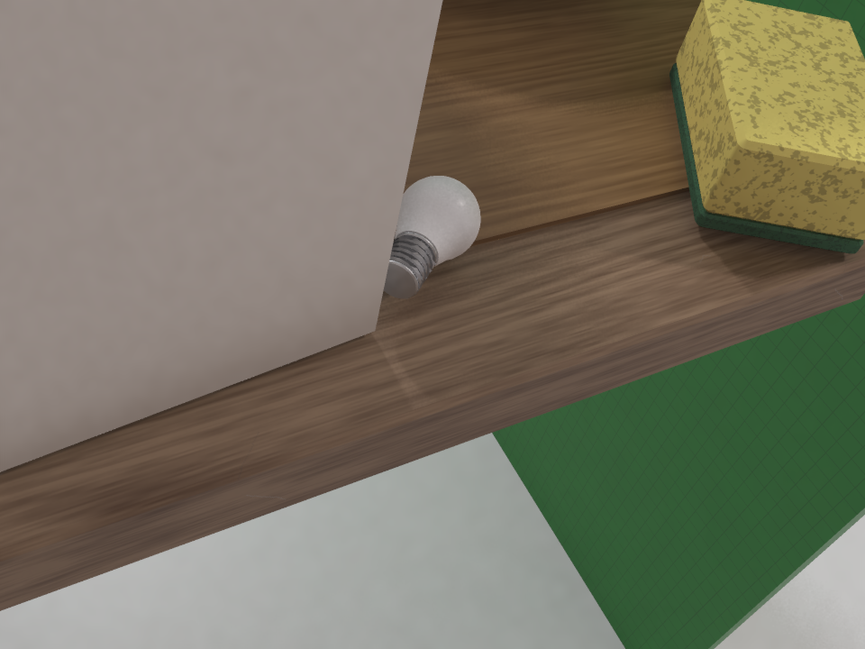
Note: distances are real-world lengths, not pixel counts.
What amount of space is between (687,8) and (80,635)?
859 mm

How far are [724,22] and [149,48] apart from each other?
0.791ft

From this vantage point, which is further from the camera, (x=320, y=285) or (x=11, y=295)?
(x=320, y=285)

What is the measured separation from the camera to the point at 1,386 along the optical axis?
0.191 metres

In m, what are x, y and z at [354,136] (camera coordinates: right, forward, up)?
(-0.017, 0.194, 0.040)

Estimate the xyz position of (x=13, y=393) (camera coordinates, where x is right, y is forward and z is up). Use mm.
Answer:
(-89, 195, -15)

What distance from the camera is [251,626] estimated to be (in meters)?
0.988

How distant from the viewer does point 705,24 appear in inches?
13.12

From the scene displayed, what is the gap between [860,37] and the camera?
0.588 metres

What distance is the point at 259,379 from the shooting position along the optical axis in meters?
0.243

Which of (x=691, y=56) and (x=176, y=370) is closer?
(x=176, y=370)

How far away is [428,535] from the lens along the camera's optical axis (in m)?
1.092

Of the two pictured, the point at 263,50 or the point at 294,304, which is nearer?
the point at 263,50

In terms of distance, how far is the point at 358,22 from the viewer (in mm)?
172

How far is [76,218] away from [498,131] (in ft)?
0.613

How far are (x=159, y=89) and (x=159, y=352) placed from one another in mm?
73

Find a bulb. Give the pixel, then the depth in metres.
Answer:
(430, 232), 0.258 metres

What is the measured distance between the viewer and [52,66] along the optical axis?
0.144 m
